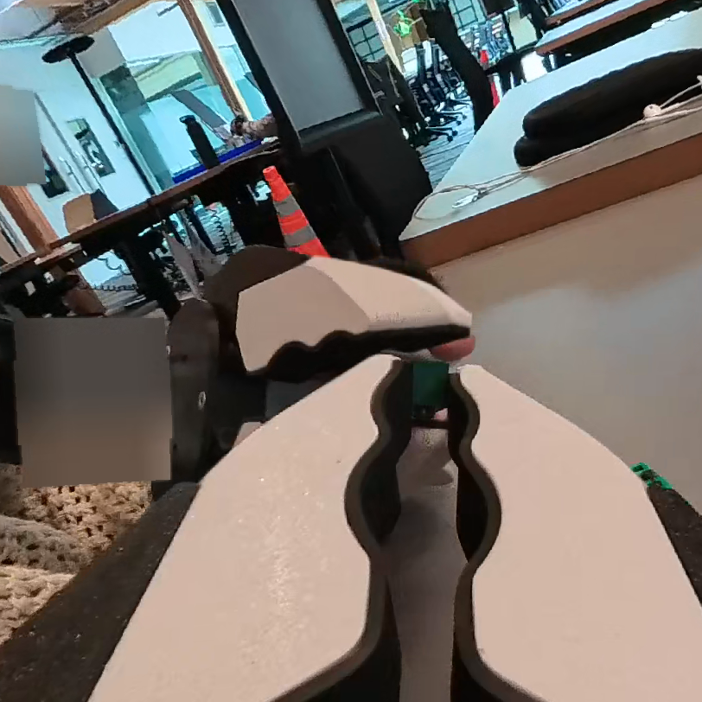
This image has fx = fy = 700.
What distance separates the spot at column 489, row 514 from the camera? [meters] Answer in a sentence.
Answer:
From where the picture was taken, the spot at column 489, row 514 is about 0.09 meters away.
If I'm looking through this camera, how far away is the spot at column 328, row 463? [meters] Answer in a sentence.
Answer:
Along the camera's viewing axis, the spot at column 328, row 463 is 0.10 meters out.
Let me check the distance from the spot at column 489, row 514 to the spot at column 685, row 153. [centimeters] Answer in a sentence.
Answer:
A string stretched from the spot at column 489, row 514 to the spot at column 685, row 153 would measure 54 centimeters.
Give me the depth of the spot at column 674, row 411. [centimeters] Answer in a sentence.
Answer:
Relative to the camera, the spot at column 674, row 411 sits at a depth of 27 centimeters.
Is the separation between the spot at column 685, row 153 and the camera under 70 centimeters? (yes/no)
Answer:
Yes.
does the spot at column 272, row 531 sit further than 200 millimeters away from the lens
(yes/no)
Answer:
No.
